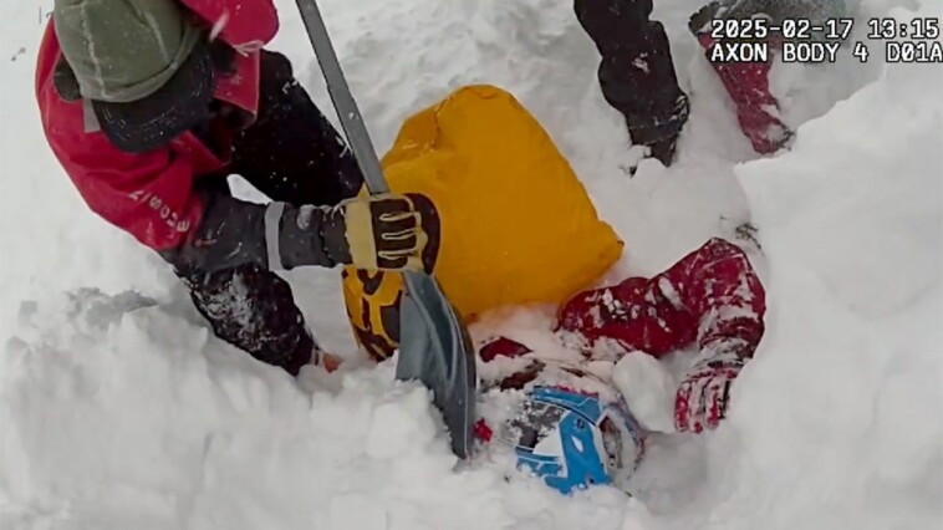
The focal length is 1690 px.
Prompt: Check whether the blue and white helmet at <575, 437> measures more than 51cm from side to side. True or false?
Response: false

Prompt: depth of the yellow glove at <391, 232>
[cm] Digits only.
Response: 329.1

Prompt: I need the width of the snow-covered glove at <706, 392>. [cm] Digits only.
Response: 9.7

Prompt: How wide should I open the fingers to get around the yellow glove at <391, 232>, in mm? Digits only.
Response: 147

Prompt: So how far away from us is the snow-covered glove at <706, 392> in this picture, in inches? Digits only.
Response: 129.3

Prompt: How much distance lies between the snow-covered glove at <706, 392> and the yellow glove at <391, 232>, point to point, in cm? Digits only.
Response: 68.5

